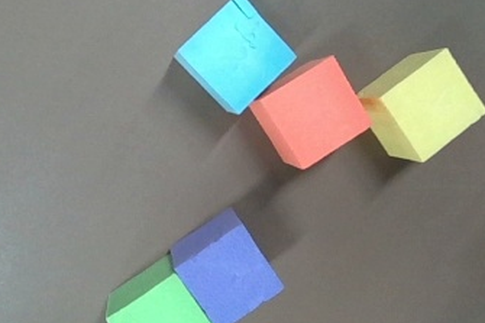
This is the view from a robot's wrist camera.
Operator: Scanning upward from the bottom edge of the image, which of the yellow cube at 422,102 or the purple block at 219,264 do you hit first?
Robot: the purple block
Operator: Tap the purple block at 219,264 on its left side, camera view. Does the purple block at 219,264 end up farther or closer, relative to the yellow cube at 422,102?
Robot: closer
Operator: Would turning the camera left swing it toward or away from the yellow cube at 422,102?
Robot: away from
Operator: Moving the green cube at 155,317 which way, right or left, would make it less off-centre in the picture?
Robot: right
